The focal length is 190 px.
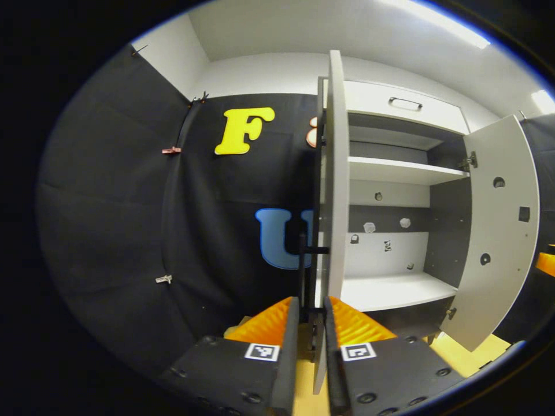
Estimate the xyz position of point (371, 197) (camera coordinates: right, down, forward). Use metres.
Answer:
(0.369, -0.047, 0.662)

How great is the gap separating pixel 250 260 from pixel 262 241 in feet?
0.392

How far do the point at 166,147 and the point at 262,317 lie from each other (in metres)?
0.941

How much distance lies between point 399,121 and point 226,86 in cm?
101.6

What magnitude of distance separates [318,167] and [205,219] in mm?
637

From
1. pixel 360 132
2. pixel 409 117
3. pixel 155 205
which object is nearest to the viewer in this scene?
pixel 409 117

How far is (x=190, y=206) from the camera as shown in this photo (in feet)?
2.740

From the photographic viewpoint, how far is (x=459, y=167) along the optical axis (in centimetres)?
37.4

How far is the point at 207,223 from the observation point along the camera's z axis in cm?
83.5

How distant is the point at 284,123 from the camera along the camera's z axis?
0.815 m

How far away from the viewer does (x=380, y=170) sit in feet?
1.516

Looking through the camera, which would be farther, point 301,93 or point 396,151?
point 301,93

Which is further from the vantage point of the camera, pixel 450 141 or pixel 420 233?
pixel 420 233

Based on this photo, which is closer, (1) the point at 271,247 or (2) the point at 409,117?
(2) the point at 409,117

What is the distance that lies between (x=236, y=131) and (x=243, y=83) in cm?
44.5

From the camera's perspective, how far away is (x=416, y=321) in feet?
1.461

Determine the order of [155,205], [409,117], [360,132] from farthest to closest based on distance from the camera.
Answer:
[155,205] > [360,132] > [409,117]

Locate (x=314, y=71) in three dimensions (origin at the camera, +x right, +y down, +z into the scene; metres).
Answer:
(0.188, -1.005, 0.864)

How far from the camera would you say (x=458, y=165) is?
1.234 ft

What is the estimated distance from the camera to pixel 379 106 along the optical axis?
38.2 cm

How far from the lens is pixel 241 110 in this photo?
83.3cm

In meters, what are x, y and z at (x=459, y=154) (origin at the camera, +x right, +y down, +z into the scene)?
(0.590, -0.214, 0.363)

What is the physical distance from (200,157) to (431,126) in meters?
0.968
